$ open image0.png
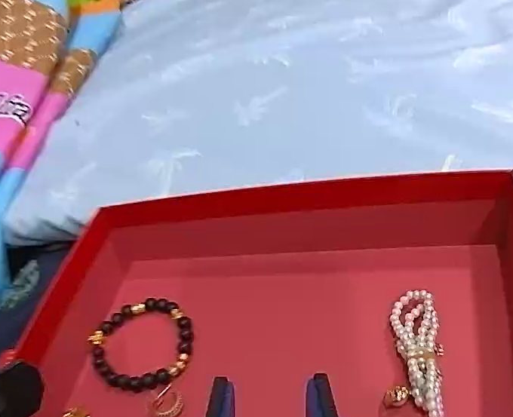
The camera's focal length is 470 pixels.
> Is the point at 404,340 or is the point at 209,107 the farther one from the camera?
The point at 209,107.
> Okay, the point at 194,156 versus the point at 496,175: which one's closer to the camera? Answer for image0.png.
The point at 496,175.
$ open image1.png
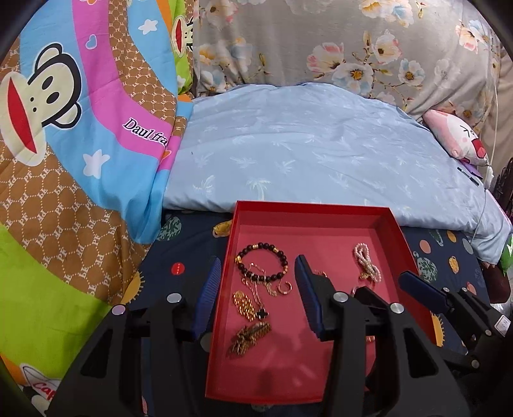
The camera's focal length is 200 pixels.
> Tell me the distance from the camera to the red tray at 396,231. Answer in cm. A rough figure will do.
24 centimetres.
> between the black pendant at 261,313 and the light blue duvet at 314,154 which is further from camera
The light blue duvet.
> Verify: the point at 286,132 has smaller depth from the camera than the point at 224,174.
No.
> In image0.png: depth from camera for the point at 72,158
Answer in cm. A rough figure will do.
38 centimetres.
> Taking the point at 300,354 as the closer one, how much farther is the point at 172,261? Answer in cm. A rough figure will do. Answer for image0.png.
8 centimetres.
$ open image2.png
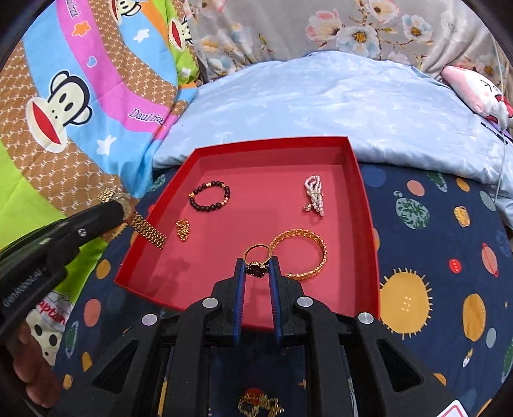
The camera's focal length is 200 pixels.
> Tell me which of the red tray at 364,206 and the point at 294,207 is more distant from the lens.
The point at 294,207.
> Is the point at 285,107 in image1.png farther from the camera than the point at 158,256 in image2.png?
Yes.
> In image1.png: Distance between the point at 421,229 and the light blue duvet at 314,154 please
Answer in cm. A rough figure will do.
28 centimetres.
